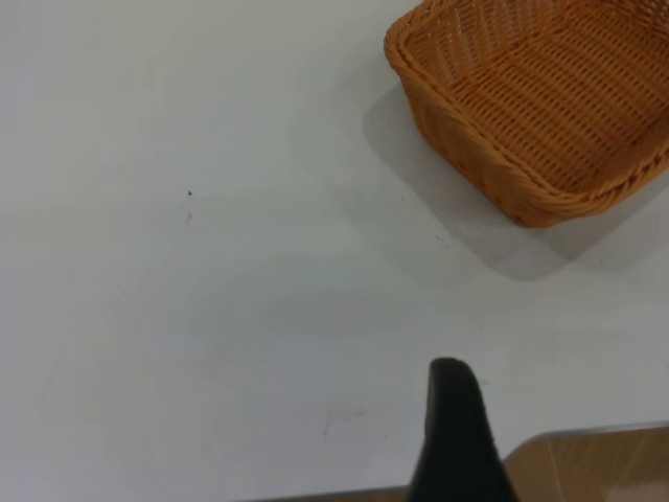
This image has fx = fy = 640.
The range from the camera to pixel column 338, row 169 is 50.8 centimetres.
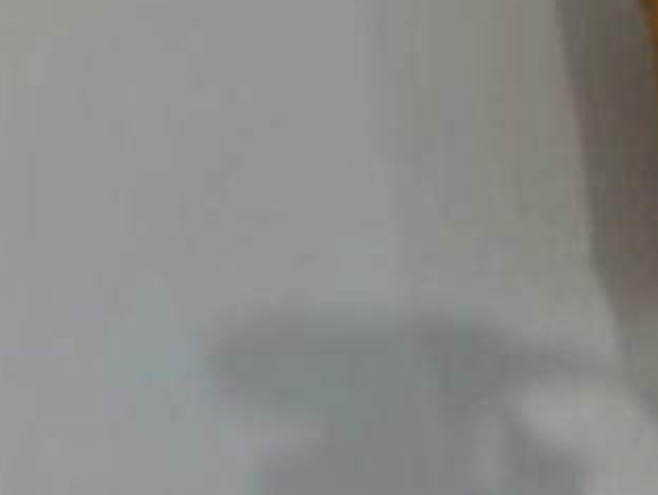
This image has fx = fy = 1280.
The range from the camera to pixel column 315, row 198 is 43.7 centimetres.
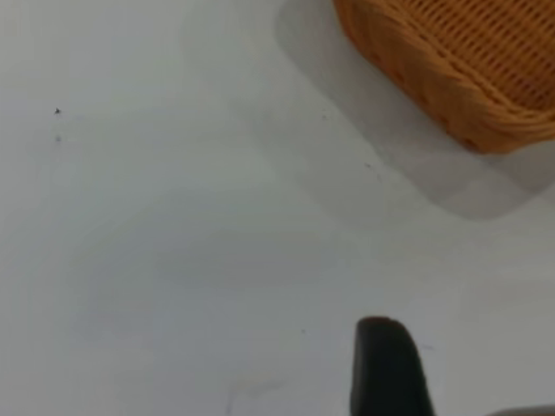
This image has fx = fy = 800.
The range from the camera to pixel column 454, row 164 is 48.4 centimetres.
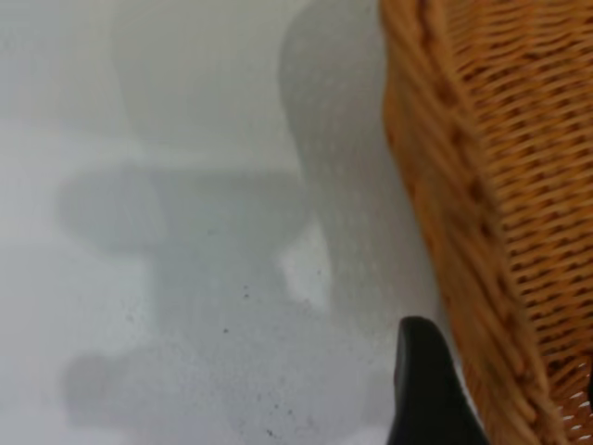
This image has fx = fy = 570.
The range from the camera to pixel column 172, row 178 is 22.1 centimetres.
